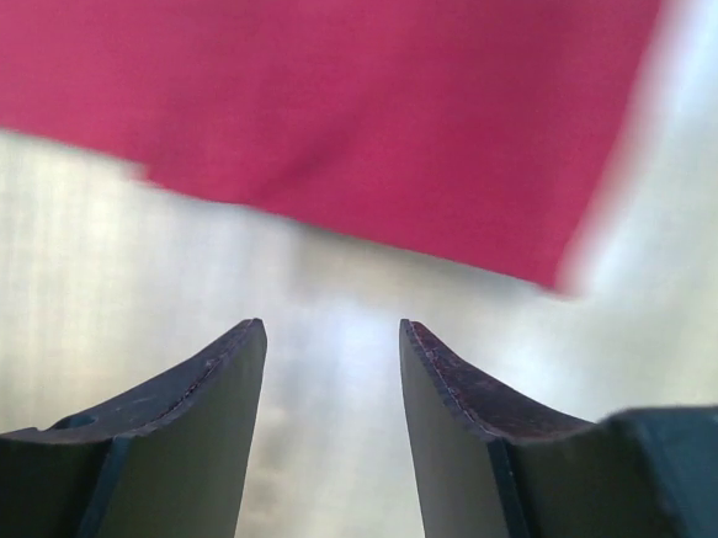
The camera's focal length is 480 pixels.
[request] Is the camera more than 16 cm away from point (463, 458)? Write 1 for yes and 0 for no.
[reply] 0
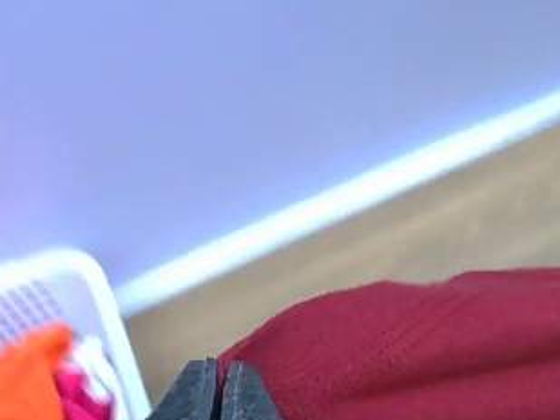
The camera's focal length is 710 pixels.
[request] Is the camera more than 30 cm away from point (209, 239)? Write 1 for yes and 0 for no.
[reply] 1
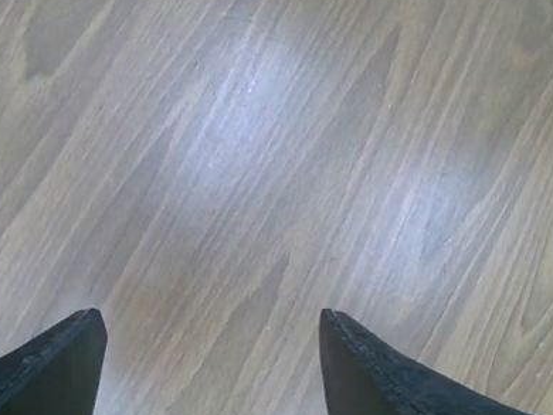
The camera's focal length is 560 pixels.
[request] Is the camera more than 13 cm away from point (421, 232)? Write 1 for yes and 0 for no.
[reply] 1
